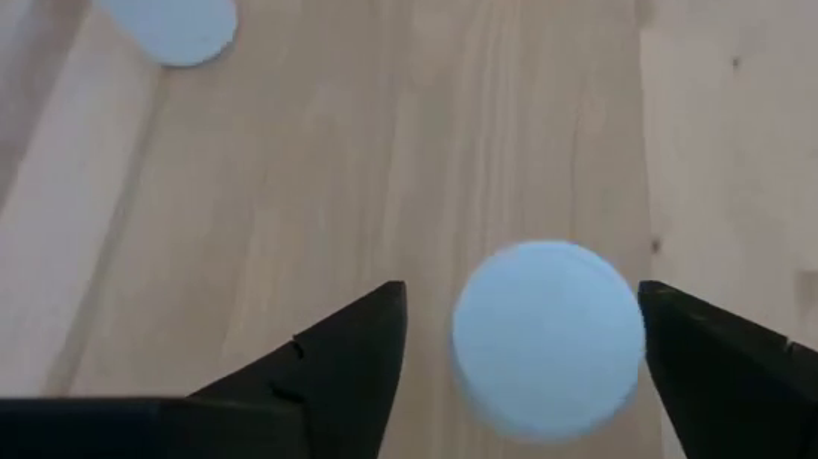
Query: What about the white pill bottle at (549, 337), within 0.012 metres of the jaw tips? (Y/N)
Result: N
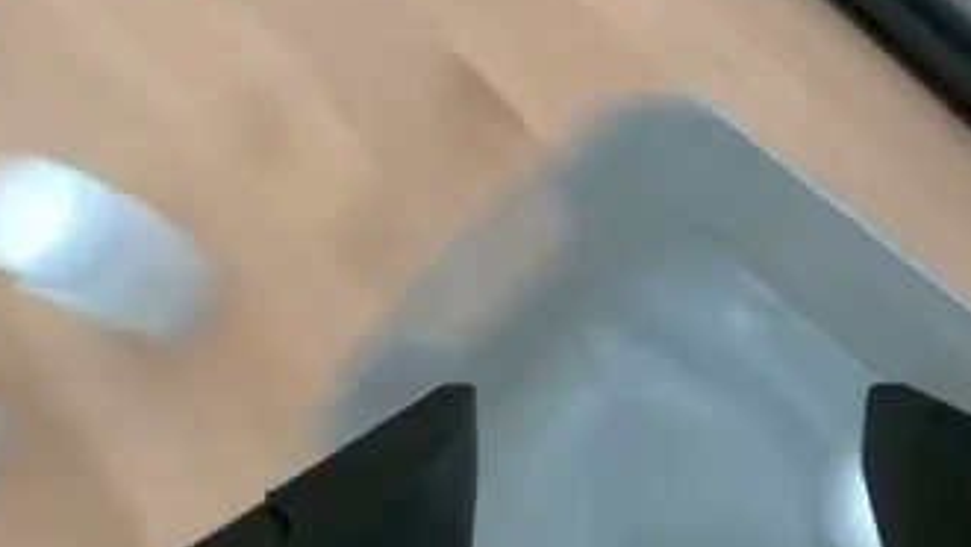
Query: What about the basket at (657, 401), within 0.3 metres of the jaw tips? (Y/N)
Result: Y
